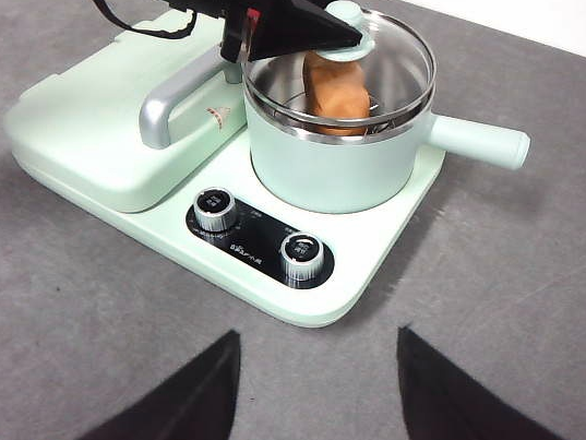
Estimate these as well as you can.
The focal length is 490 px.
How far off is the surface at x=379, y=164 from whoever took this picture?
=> Depth: 15.0 inches.
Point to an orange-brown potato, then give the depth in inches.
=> x=336, y=86, 15.6 inches
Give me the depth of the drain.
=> I can't answer that: there isn't a drain in the photo.
